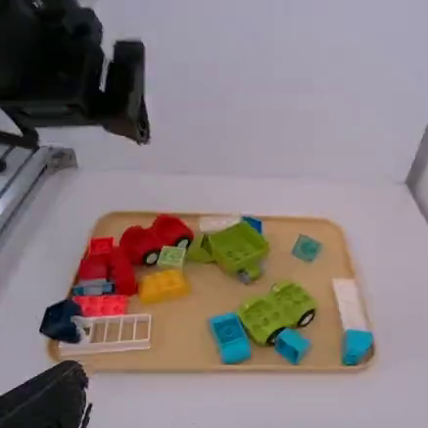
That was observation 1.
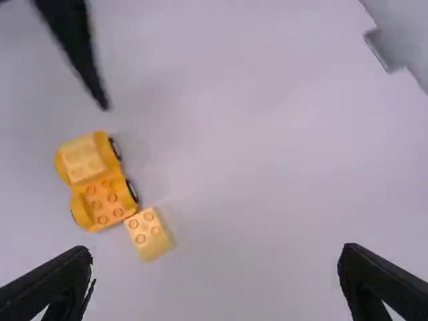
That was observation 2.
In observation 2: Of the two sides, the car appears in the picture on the left.
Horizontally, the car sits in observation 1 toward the right.
